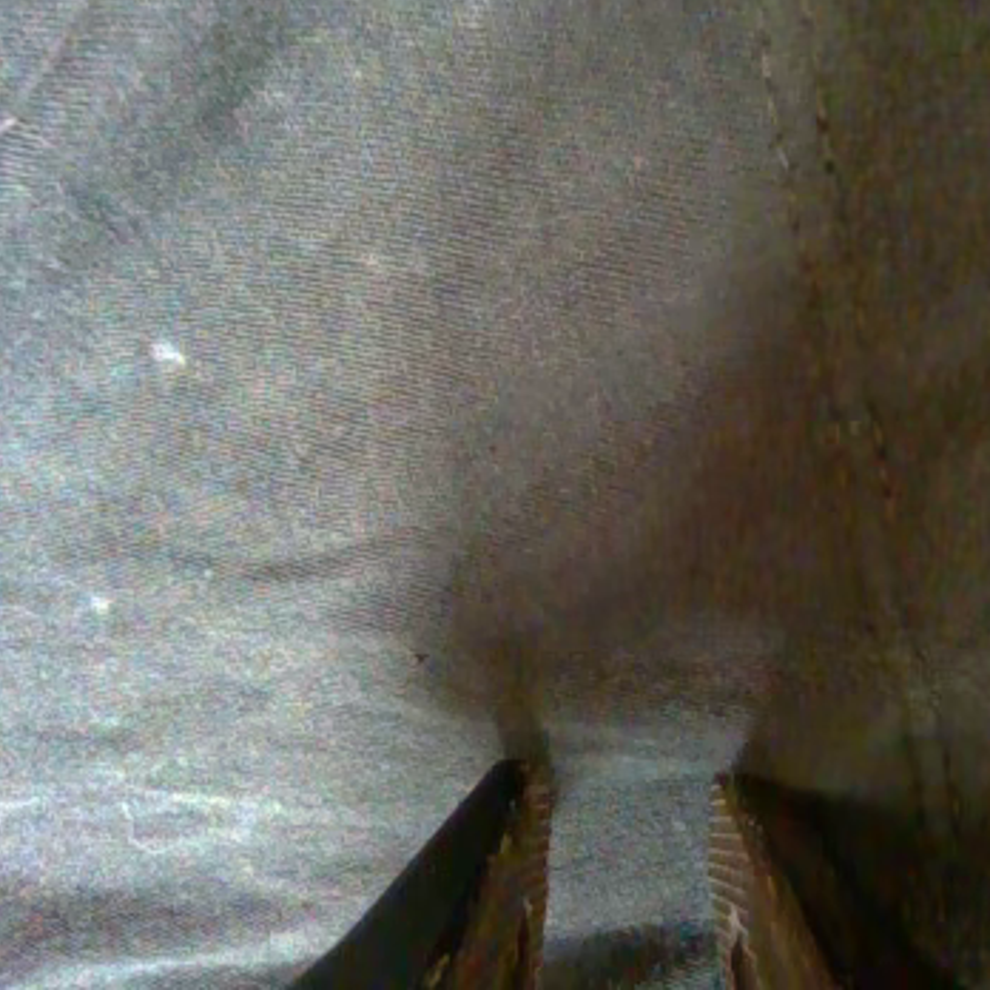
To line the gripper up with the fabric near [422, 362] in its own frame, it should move 0.018 m to the left and 0.046 m up.
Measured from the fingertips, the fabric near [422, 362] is 0.050 m away.
